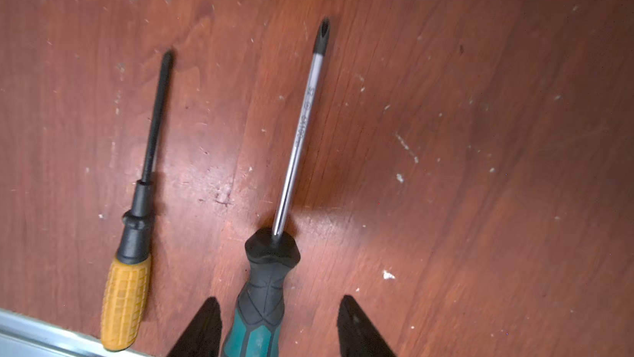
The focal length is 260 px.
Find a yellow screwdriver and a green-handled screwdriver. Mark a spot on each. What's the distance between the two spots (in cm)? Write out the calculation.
Yellow screwdriver: at (127, 285), depth ≈ 14.3 cm
Green-handled screwdriver: at (249, 355), depth ≈ 13.5 cm
Offset across the image ≈ 7.6 cm
Depth offset = 14.3 - 13.5 = 0.8 cm
Distance = √(offset across the image² + depth offset²) = √(7.6² + 0.8²) = 7.6 cm
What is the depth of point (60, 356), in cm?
17.8
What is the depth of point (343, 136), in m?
0.134
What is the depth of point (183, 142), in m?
0.139
